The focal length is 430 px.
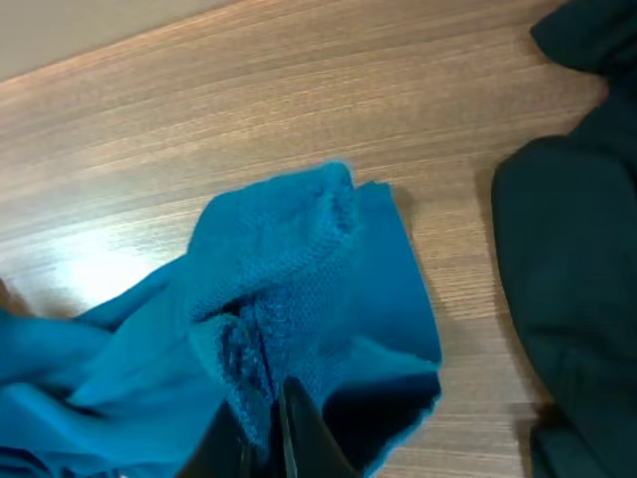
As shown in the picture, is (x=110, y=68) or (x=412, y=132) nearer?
(x=412, y=132)

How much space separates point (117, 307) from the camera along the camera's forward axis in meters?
0.402

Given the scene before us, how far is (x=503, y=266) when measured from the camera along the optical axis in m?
0.357

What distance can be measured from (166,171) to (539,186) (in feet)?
1.146

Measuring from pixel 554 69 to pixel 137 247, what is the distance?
0.427 meters

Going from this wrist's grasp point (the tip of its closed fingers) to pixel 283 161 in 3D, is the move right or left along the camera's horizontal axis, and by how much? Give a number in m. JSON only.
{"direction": "left", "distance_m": 0.026}

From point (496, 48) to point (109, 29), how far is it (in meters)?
0.432

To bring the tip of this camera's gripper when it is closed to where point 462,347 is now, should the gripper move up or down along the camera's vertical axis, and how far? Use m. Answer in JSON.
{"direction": "down", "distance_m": 0.052}

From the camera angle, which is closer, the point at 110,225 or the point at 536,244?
the point at 536,244

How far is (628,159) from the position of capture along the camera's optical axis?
1.115 ft

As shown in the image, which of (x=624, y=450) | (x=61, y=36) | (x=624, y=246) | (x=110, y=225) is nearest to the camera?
(x=624, y=450)

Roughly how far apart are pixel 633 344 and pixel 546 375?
57 millimetres

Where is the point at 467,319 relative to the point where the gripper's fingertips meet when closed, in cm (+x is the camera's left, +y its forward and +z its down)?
(-12.9, 26.6, 3.0)

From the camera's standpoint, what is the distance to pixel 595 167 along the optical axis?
335mm

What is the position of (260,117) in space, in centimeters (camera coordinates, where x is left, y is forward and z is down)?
(6.1, 44.3, -12.6)

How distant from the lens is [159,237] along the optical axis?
0.432m

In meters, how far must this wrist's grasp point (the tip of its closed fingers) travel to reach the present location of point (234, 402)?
0.021

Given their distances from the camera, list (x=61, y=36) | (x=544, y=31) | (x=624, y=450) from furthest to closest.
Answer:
1. (x=61, y=36)
2. (x=544, y=31)
3. (x=624, y=450)

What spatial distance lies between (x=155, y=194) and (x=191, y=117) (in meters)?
0.094

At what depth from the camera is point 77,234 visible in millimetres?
453

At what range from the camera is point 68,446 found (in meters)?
0.349

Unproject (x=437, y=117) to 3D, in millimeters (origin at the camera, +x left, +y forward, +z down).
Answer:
(-108, 407, -112)

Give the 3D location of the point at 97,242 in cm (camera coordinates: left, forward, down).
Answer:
(24.0, 44.5, 0.4)

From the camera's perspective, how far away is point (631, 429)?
29.6 centimetres

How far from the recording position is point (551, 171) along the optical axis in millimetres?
346

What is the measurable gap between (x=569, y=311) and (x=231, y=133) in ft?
1.108

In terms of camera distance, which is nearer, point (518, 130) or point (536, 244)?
point (536, 244)
